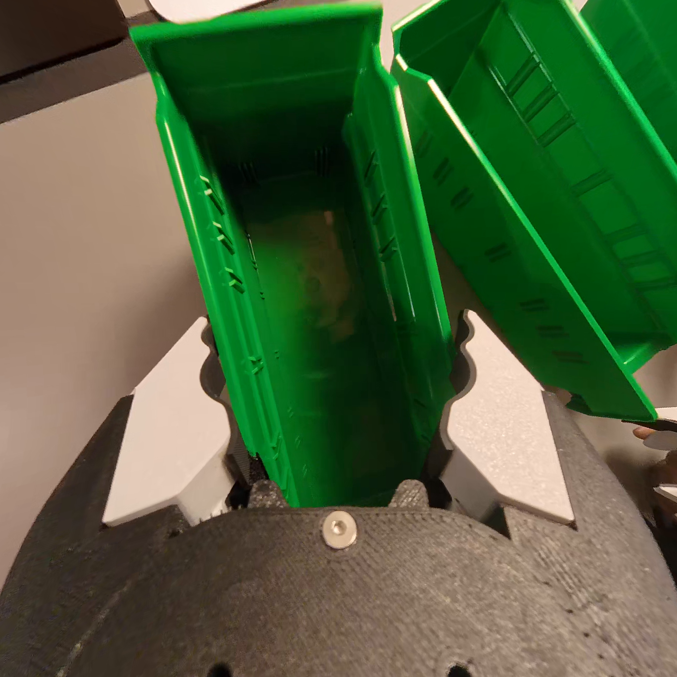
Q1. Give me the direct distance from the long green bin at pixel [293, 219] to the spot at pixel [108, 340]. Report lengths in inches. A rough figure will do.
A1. approx. 7 inches

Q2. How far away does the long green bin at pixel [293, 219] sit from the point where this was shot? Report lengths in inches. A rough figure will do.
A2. approx. 8 inches

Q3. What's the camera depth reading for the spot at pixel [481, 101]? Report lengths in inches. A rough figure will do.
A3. approx. 9 inches

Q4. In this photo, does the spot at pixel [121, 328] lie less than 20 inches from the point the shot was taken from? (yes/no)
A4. yes

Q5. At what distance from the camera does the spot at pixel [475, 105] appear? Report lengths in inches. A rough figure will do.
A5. approx. 9 inches

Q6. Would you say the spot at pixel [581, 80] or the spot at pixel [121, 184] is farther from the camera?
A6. the spot at pixel [121, 184]

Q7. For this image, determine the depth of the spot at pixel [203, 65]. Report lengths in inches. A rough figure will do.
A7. approx. 5 inches

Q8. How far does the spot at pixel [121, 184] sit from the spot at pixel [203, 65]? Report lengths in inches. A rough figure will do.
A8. approx. 7 inches

